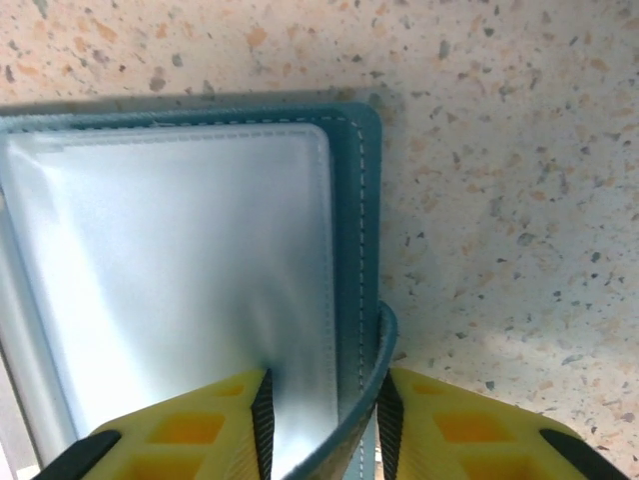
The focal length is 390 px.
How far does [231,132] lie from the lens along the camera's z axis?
3.04 inches

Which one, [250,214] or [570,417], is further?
[570,417]

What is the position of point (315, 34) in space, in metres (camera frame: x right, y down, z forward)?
(-0.001, -0.039, 0.073)

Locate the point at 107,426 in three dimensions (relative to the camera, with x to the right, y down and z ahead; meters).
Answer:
(-0.036, 0.031, 0.065)

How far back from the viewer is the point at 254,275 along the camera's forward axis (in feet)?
0.284

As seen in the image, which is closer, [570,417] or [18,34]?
[18,34]

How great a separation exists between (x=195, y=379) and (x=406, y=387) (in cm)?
5.1

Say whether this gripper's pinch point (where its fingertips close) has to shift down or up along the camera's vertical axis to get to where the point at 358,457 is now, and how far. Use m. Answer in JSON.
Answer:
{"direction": "down", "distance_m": 0.024}

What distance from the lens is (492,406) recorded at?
0.231 feet

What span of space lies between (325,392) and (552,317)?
5.8 cm

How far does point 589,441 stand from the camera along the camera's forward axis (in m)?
0.108

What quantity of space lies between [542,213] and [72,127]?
0.330 feet

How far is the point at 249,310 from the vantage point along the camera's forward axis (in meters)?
0.089

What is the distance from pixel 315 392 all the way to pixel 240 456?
0.126 ft

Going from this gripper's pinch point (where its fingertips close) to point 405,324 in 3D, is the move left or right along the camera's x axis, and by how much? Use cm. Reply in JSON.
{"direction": "right", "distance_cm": 1.9}

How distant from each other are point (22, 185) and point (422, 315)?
0.302 ft

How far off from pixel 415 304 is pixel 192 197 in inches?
2.20

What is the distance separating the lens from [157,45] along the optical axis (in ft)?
0.241

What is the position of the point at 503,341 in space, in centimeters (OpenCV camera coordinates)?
(4.5, 2.4, 9.6)

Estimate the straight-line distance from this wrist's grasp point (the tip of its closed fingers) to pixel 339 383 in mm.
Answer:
6

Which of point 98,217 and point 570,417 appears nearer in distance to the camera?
point 98,217

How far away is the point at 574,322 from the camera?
3.74 inches

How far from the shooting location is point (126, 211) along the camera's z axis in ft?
0.268

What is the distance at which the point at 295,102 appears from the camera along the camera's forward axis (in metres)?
0.077

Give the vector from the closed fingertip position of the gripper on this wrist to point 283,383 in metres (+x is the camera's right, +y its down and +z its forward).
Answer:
(-0.011, 0.000, 0.003)
